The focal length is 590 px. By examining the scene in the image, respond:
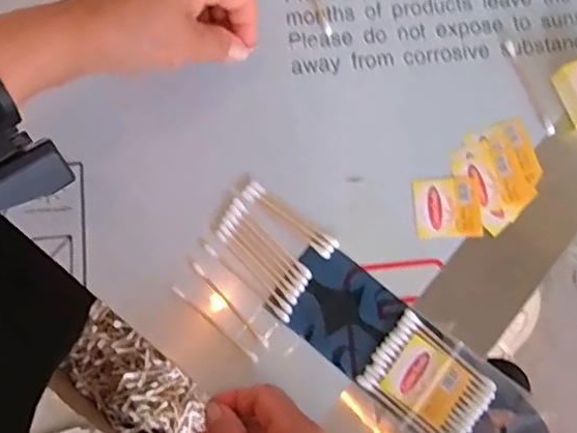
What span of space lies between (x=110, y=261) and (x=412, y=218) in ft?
0.66

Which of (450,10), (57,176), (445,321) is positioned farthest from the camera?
(450,10)

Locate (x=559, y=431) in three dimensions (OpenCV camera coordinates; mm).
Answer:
(373, 296, 810)

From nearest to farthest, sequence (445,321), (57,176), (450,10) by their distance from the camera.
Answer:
(57,176) → (445,321) → (450,10)

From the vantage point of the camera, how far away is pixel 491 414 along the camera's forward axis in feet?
1.20

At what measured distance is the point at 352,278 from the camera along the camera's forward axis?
0.39 meters

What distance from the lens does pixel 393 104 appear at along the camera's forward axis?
0.41m

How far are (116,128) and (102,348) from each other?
1.535 feet

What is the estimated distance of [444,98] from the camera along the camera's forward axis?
41.0cm

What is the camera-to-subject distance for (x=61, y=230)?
0.39 meters

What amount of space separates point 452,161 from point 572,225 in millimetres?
90

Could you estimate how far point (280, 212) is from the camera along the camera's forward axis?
15.50 inches

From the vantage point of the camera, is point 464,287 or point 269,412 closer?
point 269,412

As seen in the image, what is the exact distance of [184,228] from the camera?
15.45 inches

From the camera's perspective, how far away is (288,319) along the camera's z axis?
37.9 cm

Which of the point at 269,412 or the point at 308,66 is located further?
the point at 308,66

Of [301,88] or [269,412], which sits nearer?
[269,412]

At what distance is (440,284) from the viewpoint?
38.9cm

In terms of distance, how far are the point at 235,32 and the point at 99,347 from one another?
0.56 m

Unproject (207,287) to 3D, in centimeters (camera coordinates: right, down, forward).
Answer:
(-5.2, 4.6, 38.4)

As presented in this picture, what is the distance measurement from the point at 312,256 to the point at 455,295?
98 mm

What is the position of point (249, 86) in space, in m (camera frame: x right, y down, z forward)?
(-0.028, -0.091, 0.416)
